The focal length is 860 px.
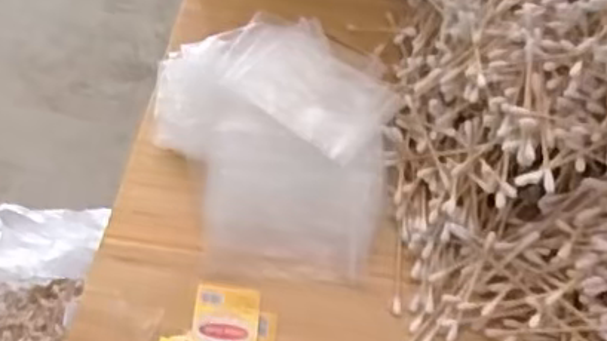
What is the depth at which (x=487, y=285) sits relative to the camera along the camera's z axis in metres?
0.516

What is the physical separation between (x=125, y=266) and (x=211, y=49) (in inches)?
6.46

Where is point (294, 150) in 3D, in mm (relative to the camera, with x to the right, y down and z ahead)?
(-6, -13, 542)

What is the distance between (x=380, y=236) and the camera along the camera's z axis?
53.6 cm

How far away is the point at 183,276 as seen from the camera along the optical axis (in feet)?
1.724

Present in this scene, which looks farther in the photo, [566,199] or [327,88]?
[327,88]

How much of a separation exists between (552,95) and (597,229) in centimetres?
7.7

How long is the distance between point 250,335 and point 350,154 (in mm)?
124

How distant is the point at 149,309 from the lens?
51.1 centimetres

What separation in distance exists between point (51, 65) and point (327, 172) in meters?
0.839

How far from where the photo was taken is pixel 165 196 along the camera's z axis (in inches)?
21.56

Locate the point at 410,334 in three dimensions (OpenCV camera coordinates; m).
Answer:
(0.058, 0.091, 0.510)

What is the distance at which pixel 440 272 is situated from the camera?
0.529 meters

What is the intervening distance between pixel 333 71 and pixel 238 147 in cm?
8.7

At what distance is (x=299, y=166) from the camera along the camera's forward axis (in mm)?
540

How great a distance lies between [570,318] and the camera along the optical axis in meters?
0.505

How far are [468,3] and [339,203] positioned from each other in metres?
0.151

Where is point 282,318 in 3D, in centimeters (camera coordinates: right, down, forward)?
(-1.3, 8.5, 51.4)

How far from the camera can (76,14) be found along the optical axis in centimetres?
129.3

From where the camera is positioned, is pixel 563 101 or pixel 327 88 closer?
pixel 563 101
